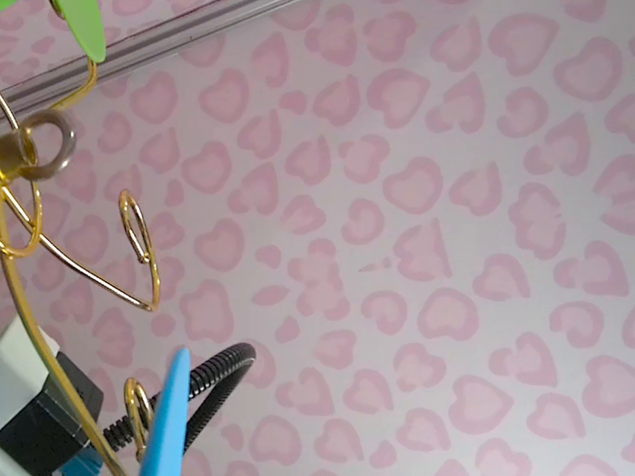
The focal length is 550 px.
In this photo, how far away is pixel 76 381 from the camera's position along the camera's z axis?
0.180m

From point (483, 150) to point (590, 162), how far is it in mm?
121

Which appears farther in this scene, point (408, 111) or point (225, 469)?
point (408, 111)

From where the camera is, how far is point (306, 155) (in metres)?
0.846

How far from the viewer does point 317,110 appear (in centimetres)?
85.4

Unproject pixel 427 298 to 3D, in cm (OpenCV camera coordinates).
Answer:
(13.4, 8.1, 84.1)

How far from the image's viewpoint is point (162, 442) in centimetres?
8.5

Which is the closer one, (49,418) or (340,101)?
(49,418)

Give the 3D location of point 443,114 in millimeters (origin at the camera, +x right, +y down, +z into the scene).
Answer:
(145, -145, 867)

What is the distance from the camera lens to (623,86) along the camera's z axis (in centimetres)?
88.7

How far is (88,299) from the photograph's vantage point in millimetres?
792

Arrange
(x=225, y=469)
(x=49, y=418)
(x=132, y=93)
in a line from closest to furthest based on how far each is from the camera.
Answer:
(x=49, y=418), (x=225, y=469), (x=132, y=93)

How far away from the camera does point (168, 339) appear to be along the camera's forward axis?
79.8cm

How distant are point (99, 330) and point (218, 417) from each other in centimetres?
22.0

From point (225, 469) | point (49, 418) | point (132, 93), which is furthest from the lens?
point (132, 93)

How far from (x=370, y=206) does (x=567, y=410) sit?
346mm

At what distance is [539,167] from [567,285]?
0.476 ft

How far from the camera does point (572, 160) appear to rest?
0.874m

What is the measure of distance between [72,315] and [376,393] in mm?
457

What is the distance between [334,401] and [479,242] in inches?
10.67

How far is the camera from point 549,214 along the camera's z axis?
2.840ft

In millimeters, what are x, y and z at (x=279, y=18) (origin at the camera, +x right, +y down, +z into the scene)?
(-66, -286, 860)
